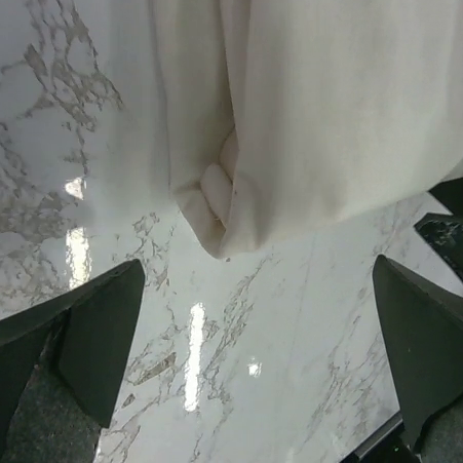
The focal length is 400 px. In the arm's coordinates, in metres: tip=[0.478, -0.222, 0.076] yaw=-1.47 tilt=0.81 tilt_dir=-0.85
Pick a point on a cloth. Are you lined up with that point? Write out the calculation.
Cloth: at (349, 85)
Spot straight below the gripper: (223, 247)
Offset right in the picture ~ 0.042 m
Offset up in the picture ~ 0.062 m
Picture right, in the arm's axes = (cos(yaw), sin(yaw)) = (cos(-1.47), sin(-1.47)) = (0.101, -0.995)
Picture up, in the arm's axes = (-sin(yaw), cos(yaw)) = (0.995, 0.101)
Move = offset right * picture right + offset up * picture up = 0.042 * (0.101, -0.995) + 0.062 * (0.995, 0.101) = (0.066, -0.036) m
Target = tip + move = (0.478, -0.222) + (0.066, -0.036) = (0.544, -0.258) m
Length of the move = sqrt(0.066**2 + (-0.036)**2) = 0.075 m
Lined up (within 0.02 m)? 0.075 >= 0.02, so no
